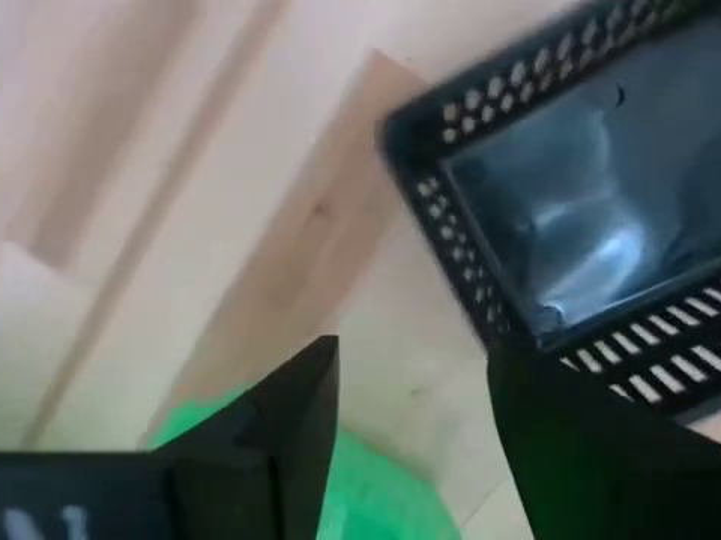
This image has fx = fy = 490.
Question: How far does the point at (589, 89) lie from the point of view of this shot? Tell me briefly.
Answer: 17.4 centimeters from the camera.

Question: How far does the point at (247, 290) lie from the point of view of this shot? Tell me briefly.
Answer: 19.8 centimeters from the camera.

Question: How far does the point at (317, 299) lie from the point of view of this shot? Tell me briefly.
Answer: 19.5 centimeters from the camera.

